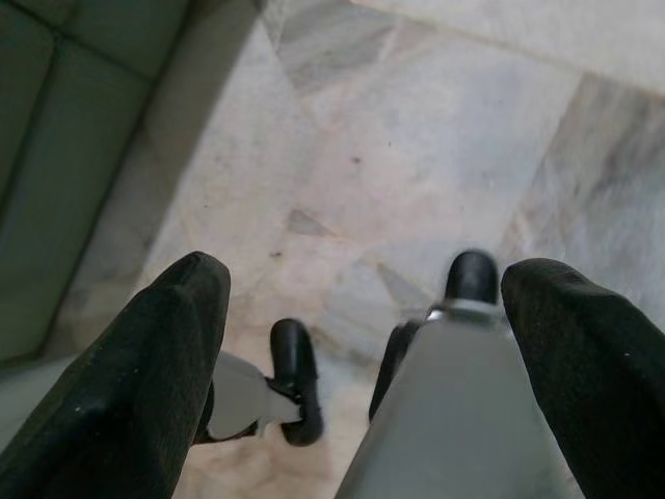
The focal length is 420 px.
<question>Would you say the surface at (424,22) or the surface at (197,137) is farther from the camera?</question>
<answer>The surface at (197,137) lies farther out.</answer>
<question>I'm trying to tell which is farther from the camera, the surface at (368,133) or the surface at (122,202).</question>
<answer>The surface at (122,202) is farther.</answer>
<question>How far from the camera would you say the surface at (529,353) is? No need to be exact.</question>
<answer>It's 4 inches away.</answer>
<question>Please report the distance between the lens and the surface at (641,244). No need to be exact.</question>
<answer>Looks like 22 inches.</answer>
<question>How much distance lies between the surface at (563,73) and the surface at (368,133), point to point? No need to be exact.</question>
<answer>Close to 11 inches.</answer>
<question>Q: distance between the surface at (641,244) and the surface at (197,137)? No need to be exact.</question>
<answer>About 28 inches, straight-line.</answer>
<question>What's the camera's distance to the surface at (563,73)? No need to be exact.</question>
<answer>23 inches or so.</answer>
